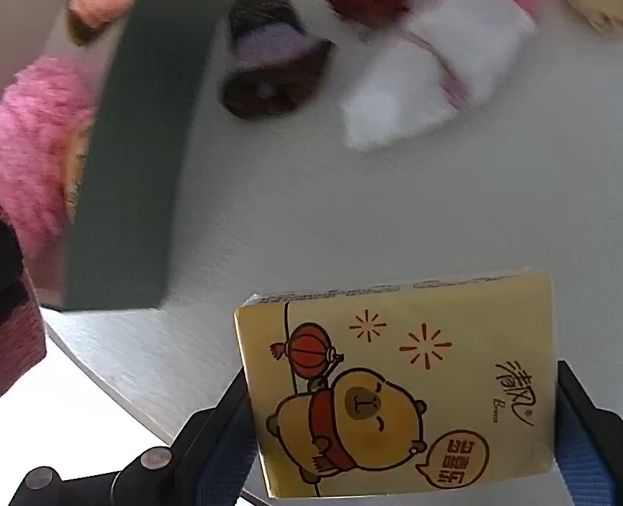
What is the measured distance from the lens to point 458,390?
0.092m

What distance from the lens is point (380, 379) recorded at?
9.6cm

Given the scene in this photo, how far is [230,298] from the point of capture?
0.251m

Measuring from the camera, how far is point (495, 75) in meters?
0.223

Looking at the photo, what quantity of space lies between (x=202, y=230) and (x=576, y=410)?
222 mm

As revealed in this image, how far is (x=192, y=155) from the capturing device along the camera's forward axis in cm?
26.5

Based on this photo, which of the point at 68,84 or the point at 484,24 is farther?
the point at 68,84

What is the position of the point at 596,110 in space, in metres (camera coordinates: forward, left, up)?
(0.210, -0.162, 0.086)

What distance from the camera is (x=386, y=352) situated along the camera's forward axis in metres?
0.096

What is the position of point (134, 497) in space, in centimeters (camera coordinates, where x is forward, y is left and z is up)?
(6.9, 3.5, -4.4)

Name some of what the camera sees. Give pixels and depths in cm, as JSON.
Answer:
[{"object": "yellow tissue pack", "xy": [402, 390], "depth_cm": 9.5}]

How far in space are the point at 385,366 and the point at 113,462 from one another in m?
1.083

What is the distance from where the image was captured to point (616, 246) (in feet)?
0.659

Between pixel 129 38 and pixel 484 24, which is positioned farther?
pixel 484 24

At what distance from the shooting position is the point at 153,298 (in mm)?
252

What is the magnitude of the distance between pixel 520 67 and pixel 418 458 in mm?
226

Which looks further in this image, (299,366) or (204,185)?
(204,185)

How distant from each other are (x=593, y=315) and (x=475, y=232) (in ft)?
0.264
